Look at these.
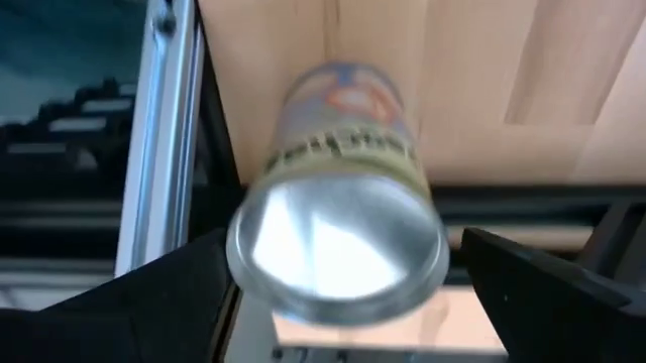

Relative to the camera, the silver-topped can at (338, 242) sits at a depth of 10.3 cm.
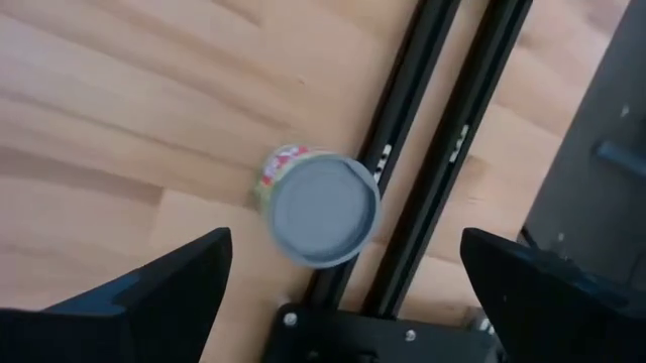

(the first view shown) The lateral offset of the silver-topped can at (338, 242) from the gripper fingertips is 0.6 cm to the left.
